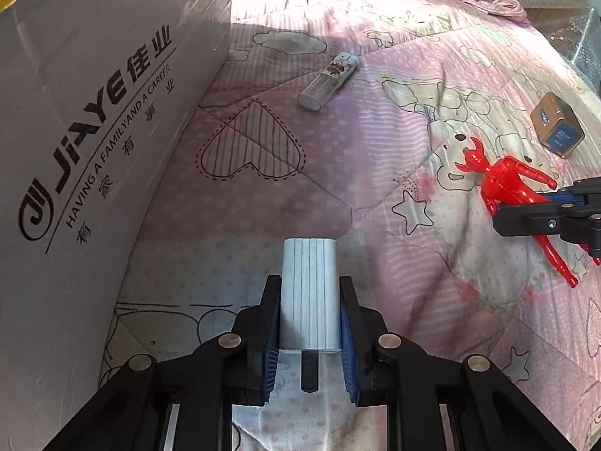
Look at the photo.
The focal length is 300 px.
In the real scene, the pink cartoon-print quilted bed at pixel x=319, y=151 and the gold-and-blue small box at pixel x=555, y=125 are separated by 26.6 centimeters, point to point.
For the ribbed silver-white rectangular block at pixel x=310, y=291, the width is 2.0 centimeters.
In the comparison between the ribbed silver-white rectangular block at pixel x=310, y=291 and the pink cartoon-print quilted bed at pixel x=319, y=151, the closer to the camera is the ribbed silver-white rectangular block.
